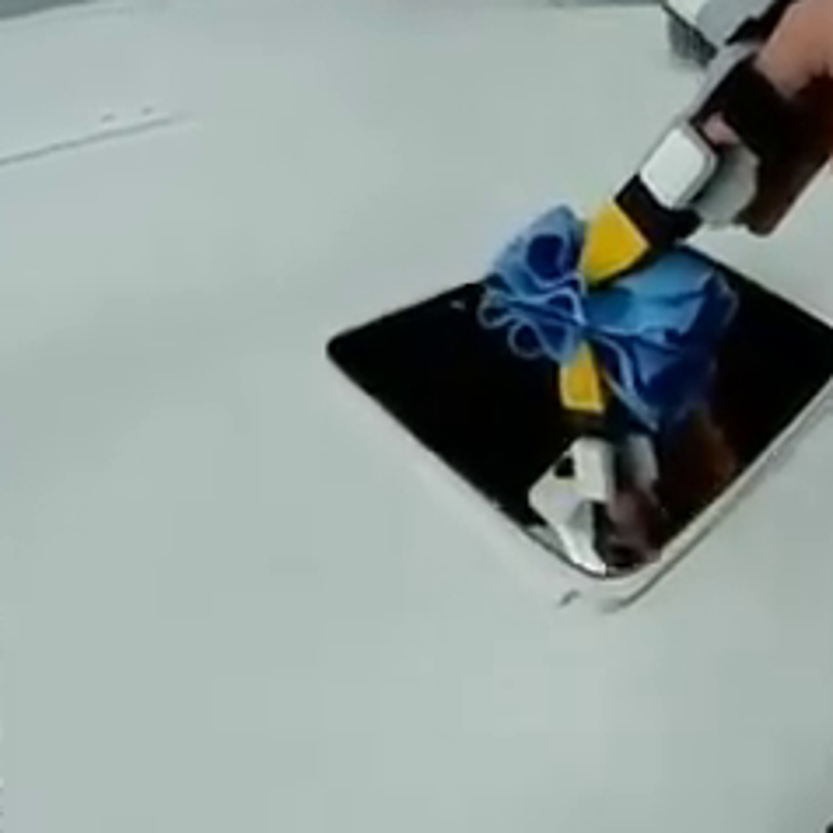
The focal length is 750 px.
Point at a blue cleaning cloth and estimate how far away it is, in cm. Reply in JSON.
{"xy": [656, 320], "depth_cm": 30.6}
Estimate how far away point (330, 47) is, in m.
0.82
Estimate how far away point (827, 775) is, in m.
0.17
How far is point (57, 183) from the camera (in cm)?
48.2
